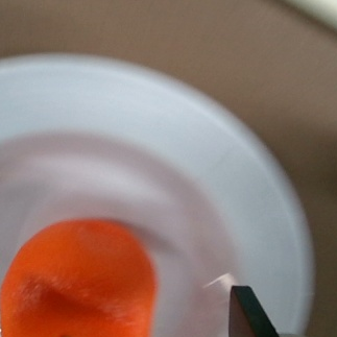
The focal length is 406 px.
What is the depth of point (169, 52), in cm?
18.3
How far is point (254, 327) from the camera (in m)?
0.120
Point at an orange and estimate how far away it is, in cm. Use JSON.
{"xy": [78, 301], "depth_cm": 15.7}
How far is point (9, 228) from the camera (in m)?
0.200
